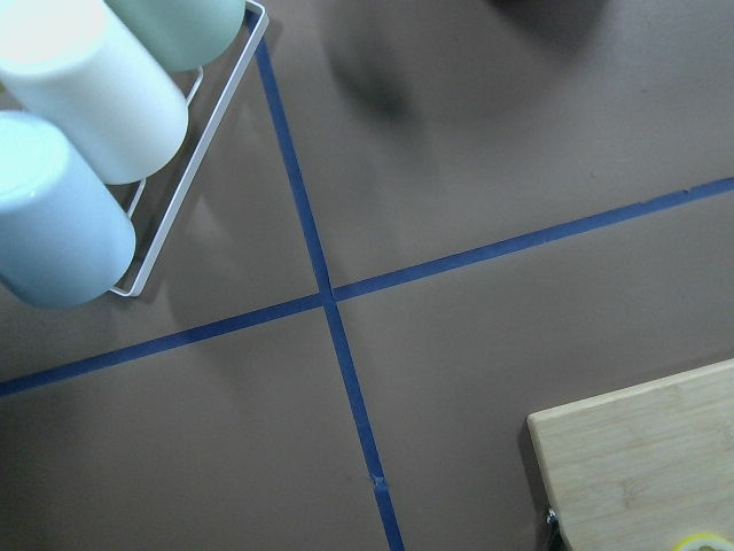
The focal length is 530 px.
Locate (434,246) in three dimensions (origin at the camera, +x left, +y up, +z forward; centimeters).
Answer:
(-4.8, 2.3, 38.4)

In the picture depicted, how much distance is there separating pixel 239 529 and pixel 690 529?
1.010ft

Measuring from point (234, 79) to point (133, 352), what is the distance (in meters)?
0.213

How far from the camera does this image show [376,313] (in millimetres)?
383

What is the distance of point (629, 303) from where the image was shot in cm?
37.7

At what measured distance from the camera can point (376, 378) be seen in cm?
38.0

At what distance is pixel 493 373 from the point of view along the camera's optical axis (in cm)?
37.8

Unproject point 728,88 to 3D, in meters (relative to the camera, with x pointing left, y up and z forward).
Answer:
(-0.261, 0.137, 0.384)

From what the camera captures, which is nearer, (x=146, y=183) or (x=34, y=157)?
(x=34, y=157)

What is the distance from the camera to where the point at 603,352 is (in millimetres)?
376

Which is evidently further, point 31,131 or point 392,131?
point 392,131

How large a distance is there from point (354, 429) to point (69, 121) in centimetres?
25.8

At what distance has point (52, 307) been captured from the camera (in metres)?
0.288

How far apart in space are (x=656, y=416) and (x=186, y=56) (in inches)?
14.68

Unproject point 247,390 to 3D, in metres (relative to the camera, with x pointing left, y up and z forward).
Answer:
(0.086, -0.080, 0.382)

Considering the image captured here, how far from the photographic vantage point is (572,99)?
387 mm

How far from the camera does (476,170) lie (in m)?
0.386

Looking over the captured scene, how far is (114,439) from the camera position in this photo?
0.383m

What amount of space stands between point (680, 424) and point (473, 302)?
0.159 m

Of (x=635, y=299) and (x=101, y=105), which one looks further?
(x=635, y=299)

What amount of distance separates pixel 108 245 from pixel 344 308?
16.2cm
